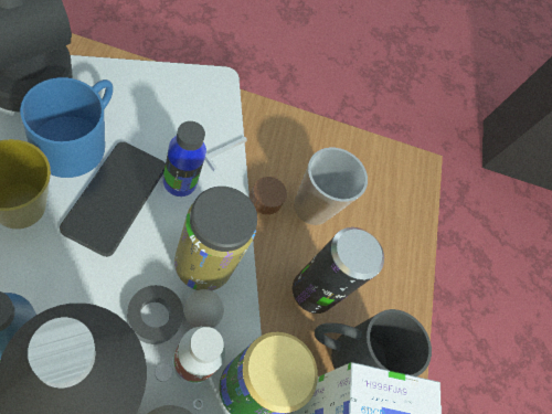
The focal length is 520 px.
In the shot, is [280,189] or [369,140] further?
[369,140]

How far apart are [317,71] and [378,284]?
124.3cm

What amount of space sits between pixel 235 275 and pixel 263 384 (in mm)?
182

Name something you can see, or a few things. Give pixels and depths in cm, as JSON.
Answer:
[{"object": "mug", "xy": [388, 341], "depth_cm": 60.0}]

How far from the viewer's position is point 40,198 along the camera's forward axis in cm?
51.1

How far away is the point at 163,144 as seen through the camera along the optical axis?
2.157 feet

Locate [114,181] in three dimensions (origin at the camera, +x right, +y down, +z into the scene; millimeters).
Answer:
(-193, -30, 607)

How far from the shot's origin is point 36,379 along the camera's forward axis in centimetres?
25.0

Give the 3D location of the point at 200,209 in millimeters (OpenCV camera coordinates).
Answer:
(-70, 2, 481)

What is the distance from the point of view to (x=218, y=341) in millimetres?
474

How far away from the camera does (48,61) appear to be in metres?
0.61

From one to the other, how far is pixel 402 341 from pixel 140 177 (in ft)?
1.14

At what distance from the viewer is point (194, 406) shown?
1.733ft

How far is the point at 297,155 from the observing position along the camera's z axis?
2.322 feet

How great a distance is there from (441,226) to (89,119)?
1.23 m

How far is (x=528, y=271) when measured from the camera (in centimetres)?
163.3
